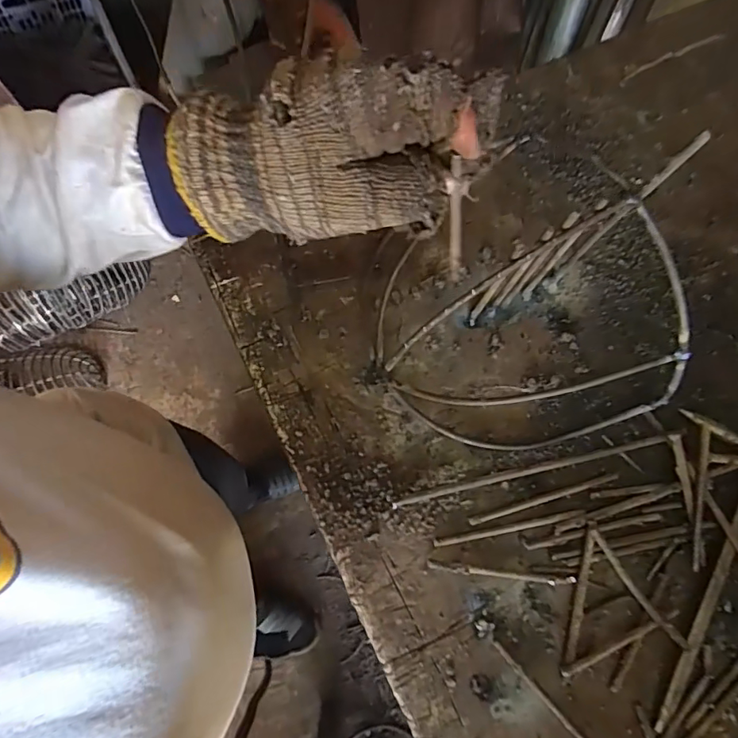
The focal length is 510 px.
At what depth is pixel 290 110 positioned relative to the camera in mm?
241

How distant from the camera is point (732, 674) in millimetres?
357

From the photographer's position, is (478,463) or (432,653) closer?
(432,653)

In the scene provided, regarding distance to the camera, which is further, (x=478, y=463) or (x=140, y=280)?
(x=140, y=280)

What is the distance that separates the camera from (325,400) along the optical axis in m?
0.391

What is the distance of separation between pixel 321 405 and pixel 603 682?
276mm

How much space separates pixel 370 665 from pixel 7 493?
3.768 feet

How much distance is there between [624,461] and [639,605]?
10.3 cm

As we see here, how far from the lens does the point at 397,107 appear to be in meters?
0.232

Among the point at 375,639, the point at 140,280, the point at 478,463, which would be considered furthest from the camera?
the point at 140,280

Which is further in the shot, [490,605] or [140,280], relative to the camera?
[140,280]

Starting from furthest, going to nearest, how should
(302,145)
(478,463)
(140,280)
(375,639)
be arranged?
(140,280), (478,463), (375,639), (302,145)

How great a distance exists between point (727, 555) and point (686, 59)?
478mm

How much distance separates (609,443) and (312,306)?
0.259m

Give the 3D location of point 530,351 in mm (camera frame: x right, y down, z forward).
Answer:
(133, -14, 421)

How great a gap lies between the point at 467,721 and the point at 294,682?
3.083 ft

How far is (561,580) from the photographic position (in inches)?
14.50

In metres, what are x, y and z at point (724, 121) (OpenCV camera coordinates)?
(0.347, -0.241, 0.497)

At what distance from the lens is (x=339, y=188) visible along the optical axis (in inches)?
9.94

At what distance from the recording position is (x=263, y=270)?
0.415 metres

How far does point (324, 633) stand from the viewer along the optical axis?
3.803ft

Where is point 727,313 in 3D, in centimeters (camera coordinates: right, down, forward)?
(30.9, -4.8, 43.9)

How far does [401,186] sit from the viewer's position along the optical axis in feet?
0.837
